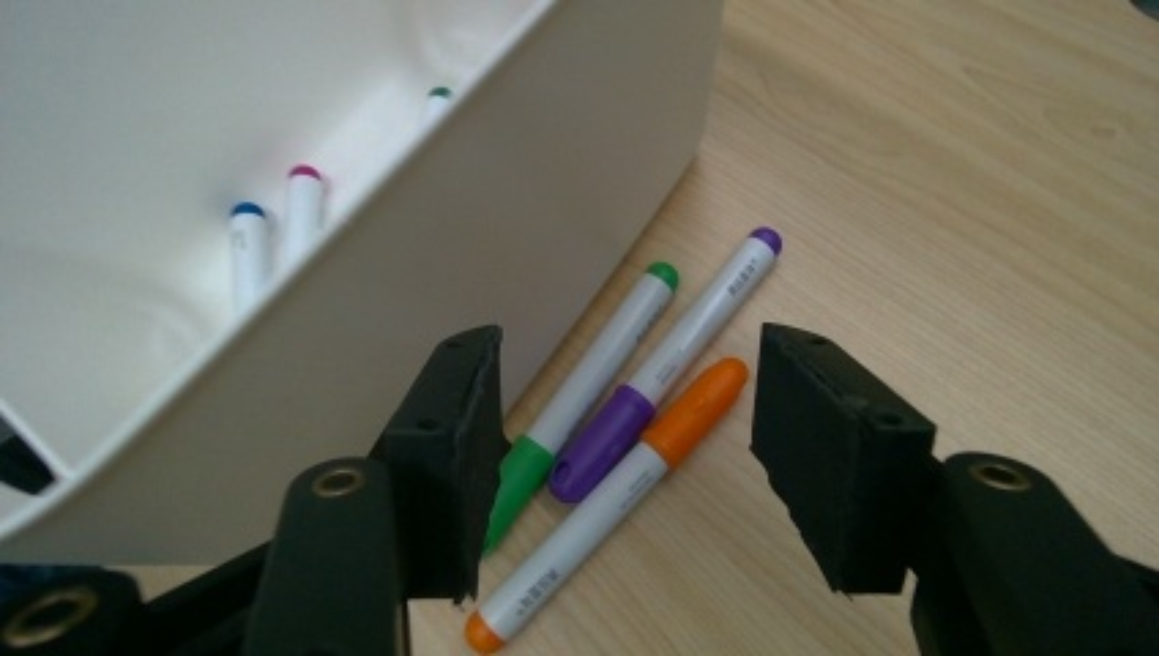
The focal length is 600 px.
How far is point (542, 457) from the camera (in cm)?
21.3
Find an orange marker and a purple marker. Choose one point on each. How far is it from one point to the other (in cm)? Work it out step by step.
Orange marker: pixel (687, 422), depth ~ 21.0 cm
Purple marker: pixel (602, 444), depth ~ 21.0 cm
Difference across the image ~ 3.1 cm
Depth difference = 21.0 - 21.0 = 0.0 cm
Total distance = sqrt(difference across the image**2 + depth difference**2) = sqrt(3.1**2 + 0.0**2) = 3.1 cm
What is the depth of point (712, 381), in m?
0.214
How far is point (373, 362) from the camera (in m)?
0.128
